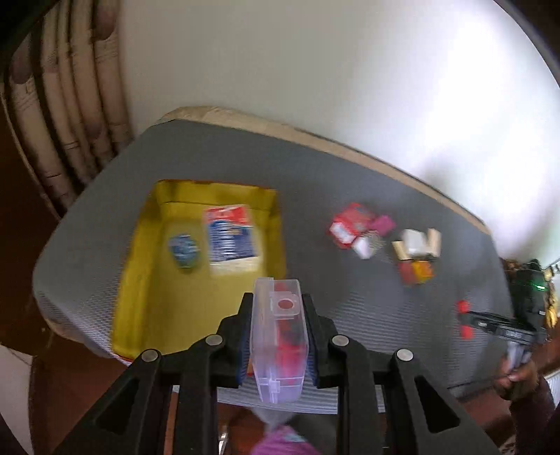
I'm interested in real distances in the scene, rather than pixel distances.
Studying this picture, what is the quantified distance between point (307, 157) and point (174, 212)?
1.007 feet

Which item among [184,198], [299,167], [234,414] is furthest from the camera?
[234,414]

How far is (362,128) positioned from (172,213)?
0.504m

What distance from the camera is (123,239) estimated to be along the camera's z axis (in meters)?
0.261

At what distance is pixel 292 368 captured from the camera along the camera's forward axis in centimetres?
8.4

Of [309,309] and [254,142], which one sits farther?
[254,142]

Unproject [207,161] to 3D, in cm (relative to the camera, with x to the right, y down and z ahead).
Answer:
(-13.5, -15.7, 38.5)

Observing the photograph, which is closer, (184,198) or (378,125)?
(184,198)

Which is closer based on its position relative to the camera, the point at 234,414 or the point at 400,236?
the point at 400,236

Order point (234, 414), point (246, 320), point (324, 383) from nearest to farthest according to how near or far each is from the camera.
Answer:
point (324, 383), point (246, 320), point (234, 414)

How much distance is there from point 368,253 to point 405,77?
0.443 metres

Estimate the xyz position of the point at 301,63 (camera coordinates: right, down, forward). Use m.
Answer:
(0.059, -0.423, 0.379)

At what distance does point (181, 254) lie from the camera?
0.249 m

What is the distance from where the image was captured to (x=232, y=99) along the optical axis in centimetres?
48.9

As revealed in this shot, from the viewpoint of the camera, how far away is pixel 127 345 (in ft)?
0.564

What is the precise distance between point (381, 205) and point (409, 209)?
95 mm

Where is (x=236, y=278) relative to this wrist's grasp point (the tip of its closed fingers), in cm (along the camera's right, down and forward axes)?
(-5.2, 1.2, 13.9)

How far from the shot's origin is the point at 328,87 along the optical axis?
16.42 inches

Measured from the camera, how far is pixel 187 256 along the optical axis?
0.252 meters

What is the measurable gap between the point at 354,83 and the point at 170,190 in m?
0.473

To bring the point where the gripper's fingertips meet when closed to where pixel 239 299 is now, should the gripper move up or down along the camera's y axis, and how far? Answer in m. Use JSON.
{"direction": "down", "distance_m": 0.036}

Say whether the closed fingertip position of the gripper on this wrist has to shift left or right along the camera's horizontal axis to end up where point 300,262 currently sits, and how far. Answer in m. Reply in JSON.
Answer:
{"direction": "right", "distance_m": 0.034}

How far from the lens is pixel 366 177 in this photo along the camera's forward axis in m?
0.460

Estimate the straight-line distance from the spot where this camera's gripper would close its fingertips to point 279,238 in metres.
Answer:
0.143

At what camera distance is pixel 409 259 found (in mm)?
333

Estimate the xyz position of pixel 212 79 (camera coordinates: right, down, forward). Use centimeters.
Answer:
(-17.5, -43.9, 44.2)

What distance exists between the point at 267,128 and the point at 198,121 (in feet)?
0.591
